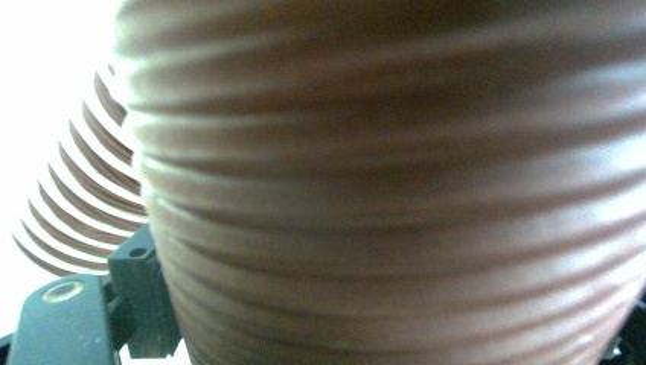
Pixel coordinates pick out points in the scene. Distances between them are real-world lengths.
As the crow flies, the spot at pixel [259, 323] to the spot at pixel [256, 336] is 0.003 metres.
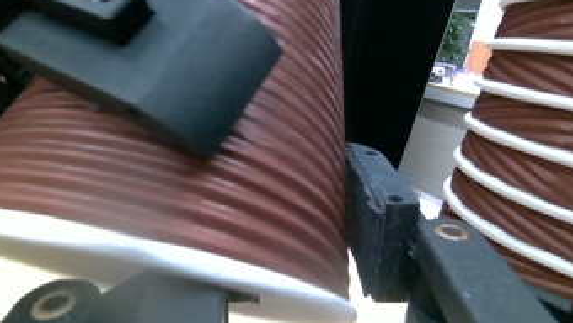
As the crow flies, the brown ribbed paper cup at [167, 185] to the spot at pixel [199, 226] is 0.009 metres.
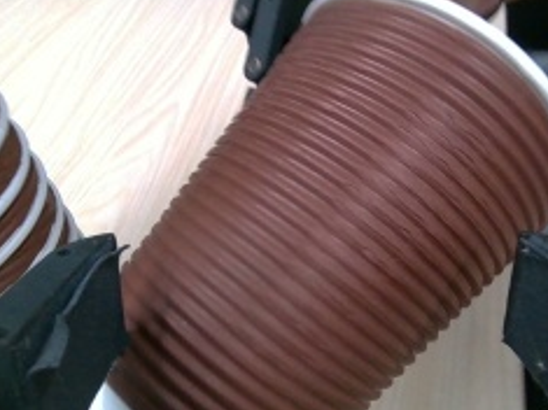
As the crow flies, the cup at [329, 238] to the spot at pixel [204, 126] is 0.278 metres.
